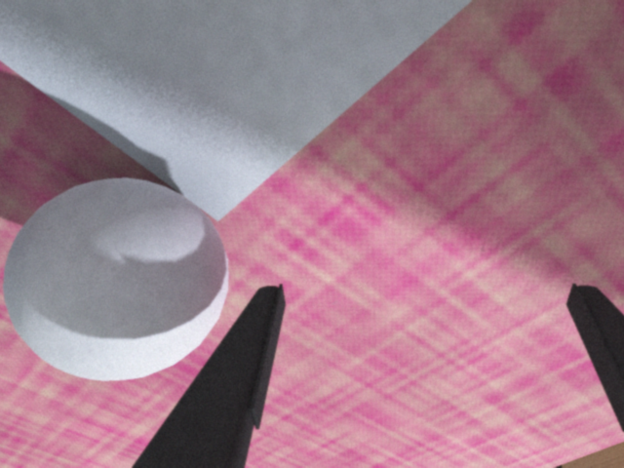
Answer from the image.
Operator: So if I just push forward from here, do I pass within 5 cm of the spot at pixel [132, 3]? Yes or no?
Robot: no
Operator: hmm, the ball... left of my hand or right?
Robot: left
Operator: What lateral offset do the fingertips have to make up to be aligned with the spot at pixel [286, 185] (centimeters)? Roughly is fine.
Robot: 3 cm to the left
